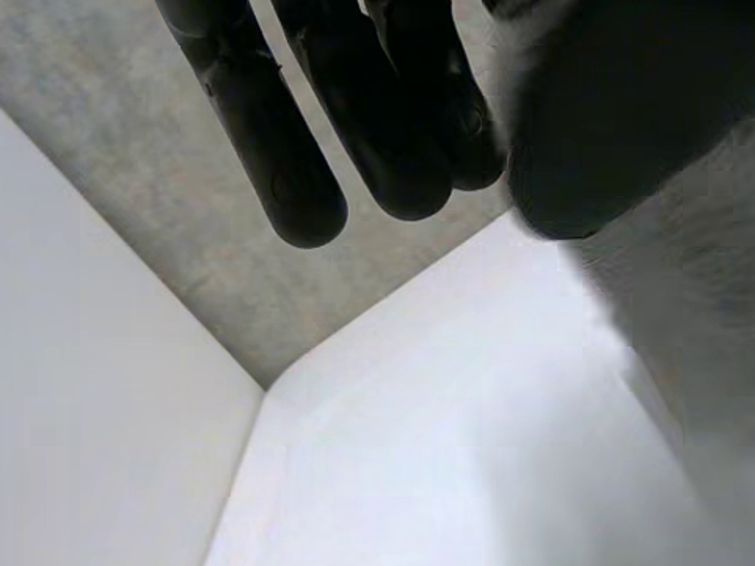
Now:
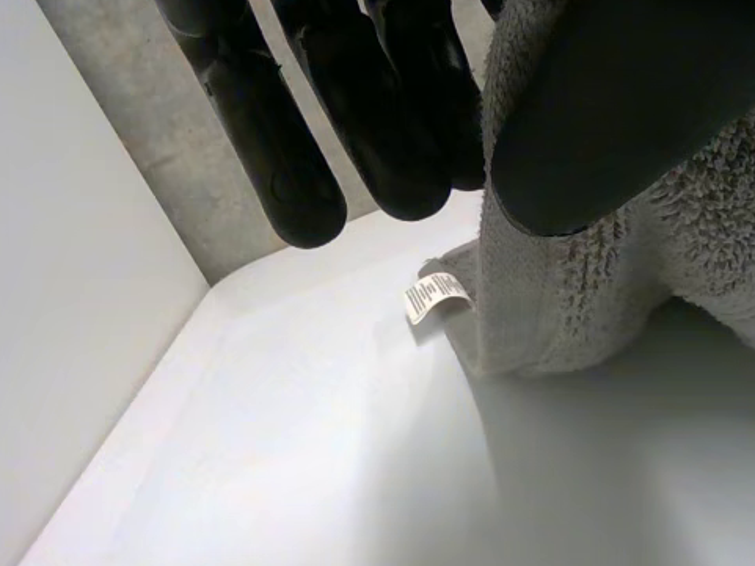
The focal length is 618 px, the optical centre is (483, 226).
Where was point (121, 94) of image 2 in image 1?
[146, 230]
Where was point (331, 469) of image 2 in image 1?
[427, 561]
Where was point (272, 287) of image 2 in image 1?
[325, 382]
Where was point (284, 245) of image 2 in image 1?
[327, 335]
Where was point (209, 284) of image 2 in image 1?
[264, 389]
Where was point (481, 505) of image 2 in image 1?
out of view
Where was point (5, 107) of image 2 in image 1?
[48, 273]
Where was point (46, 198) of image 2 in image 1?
[101, 349]
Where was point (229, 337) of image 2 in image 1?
[297, 441]
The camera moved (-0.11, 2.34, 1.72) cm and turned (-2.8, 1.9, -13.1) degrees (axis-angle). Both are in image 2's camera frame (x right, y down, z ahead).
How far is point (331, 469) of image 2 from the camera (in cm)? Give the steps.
In image 1: (427, 561)
Lens distortion: small
Corrected for the turn = (427, 561) rotated by (2.8, -1.9, 13.1) degrees = (338, 502)
Parallax in y = 502 - 469 = 33 px
Pixels from centre = 502 - 226 = 276 px
Depth = (focal length · move down - pixels from centre · move ahead) / parallax = (618 · 2.34 - 276 · 1.72) / 33 = (1446.12 - 474.72) / 33 = 971.4 / 33 = 29.4 cm
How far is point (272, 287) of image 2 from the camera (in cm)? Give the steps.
In image 1: (325, 382)
Lens distortion: small
Corrected for the turn = (325, 382) rotated by (2.8, -1.9, 13.1) degrees = (277, 310)
Parallax in y = 310 - 287 = 23 px
Pixels from centre = 310 - 226 = 84 px
Depth = (focal length · move down - pixels from centre · move ahead) / parallax = (618 · 2.34 - 84 · 1.72) / 23 = (1446.12 - 144.48) / 23 = 1301.64 / 23 = 56.6 cm
